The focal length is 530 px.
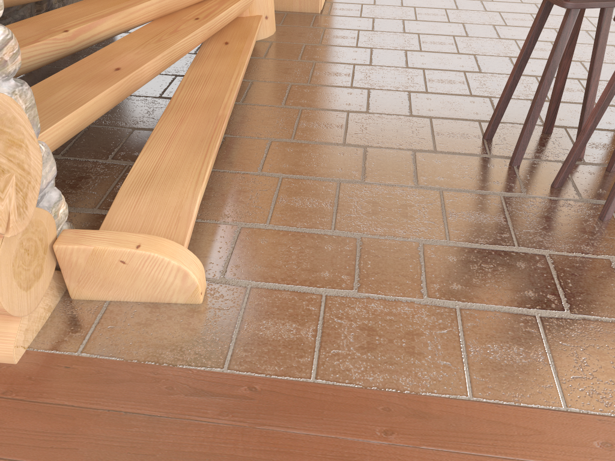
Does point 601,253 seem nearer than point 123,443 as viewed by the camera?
No

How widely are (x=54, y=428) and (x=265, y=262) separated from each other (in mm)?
975

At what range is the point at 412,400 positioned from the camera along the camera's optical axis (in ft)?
5.67

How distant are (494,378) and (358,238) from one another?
0.85m

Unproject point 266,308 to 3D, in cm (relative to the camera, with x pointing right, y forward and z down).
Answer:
(-16, 203, 30)

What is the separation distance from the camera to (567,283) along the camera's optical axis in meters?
2.18

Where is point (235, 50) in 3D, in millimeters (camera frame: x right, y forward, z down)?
(-496, 3653, -1234)

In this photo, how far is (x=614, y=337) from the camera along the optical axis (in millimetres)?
1958

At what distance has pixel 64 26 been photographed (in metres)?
2.85

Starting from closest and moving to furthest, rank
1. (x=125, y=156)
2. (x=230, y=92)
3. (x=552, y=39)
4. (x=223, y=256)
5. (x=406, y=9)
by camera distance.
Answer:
(x=223, y=256), (x=125, y=156), (x=230, y=92), (x=552, y=39), (x=406, y=9)

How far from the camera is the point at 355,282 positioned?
2157mm

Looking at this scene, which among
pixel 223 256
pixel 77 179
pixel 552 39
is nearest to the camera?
pixel 223 256

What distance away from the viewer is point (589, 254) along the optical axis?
233 centimetres

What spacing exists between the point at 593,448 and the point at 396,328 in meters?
0.71

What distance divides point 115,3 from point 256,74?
104cm

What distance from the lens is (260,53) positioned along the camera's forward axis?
4.17 metres

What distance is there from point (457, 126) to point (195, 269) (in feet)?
6.59

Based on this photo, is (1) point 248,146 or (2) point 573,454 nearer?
(2) point 573,454

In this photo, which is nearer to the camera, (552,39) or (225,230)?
(225,230)

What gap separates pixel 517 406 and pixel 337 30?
3.75 metres

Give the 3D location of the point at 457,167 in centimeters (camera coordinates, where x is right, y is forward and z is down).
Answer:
(82, 289, -34)

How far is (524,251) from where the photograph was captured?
7.67 feet

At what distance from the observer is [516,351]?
1897 millimetres
